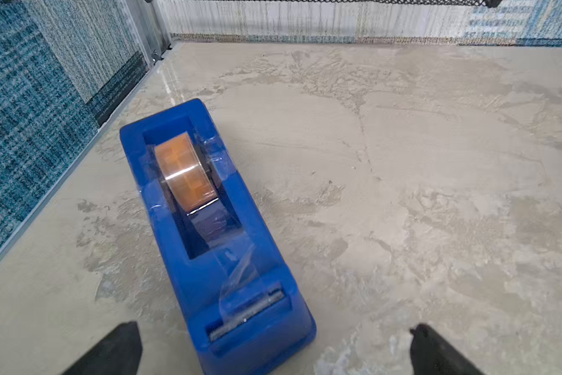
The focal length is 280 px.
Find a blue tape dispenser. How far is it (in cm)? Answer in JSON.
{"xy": [217, 240], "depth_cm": 14.4}
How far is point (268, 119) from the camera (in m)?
0.288
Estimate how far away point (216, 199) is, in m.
0.157
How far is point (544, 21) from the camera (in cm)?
34.5
